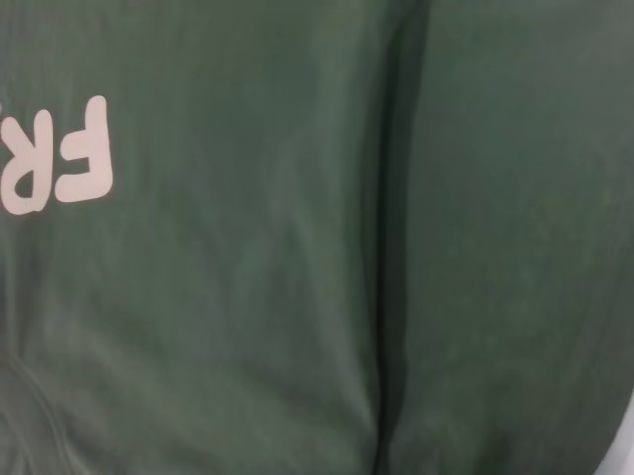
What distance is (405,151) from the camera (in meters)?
0.22

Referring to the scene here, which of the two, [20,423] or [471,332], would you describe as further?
[20,423]

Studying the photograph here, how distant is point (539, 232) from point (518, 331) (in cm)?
3.3

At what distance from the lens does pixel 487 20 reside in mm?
211

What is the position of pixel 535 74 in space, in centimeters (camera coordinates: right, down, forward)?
(7.1, -5.5, 20.2)

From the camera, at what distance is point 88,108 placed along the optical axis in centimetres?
28.5

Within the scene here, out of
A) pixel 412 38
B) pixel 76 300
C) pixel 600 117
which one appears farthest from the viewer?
pixel 76 300

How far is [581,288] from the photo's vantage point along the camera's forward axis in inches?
7.46

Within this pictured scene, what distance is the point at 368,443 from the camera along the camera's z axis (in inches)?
8.25

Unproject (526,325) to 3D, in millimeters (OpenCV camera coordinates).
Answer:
(66, 28, 195)

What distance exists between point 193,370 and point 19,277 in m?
0.11

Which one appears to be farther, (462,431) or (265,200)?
(265,200)

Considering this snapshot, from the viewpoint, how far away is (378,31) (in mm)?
223

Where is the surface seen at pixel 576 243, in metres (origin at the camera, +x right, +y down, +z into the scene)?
(0.080, 0.001, 0.191)

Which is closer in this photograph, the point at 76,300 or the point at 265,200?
the point at 265,200

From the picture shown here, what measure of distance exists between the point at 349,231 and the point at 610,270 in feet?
0.28

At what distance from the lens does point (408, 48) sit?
0.22 metres

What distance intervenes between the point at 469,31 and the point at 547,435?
138 mm

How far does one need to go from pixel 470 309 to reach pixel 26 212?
219 mm

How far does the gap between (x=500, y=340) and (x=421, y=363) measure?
28 millimetres

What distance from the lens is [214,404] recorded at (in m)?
0.24

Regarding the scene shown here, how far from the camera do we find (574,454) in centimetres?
18.6

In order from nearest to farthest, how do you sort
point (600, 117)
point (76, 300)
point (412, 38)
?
point (600, 117) → point (412, 38) → point (76, 300)
